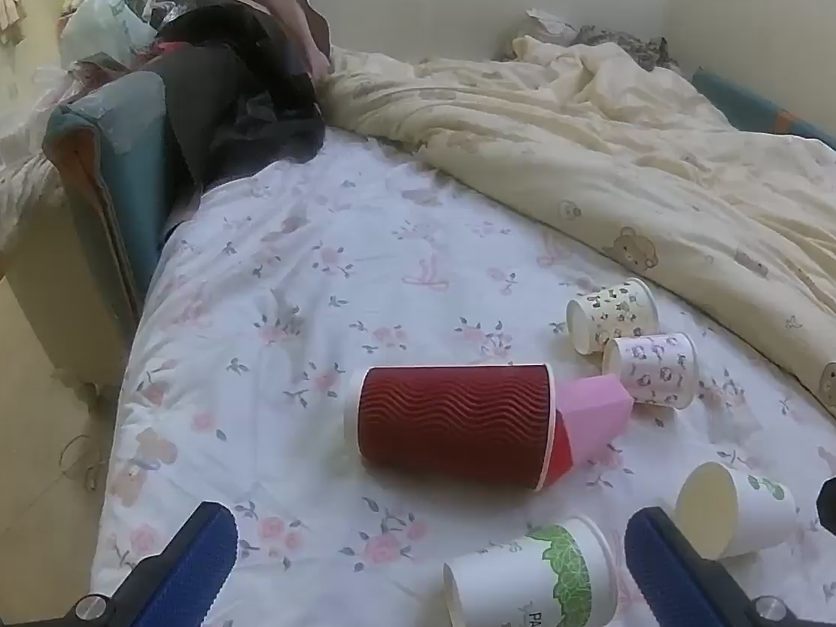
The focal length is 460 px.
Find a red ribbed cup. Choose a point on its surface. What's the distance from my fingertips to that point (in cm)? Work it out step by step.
Where the fingertips would meet: at (429, 497), depth ~ 13.1 cm
Red ribbed cup: at (457, 421), depth ~ 27.8 cm
Ahead = object depth - fingertip depth = 27.8 - 13.1 = 14.7 cm
Right of the fingertips ~ 1.7 cm
Down from the fingertips ~ -0.8 cm
Straight-line distance = sqrt(ahead**2 + right**2 + down**2) = sqrt(14.7**2 + 1.7**2 + (-0.8)**2) = 14.8 cm
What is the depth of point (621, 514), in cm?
30.8
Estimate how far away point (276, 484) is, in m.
0.302
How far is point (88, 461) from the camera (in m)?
0.790
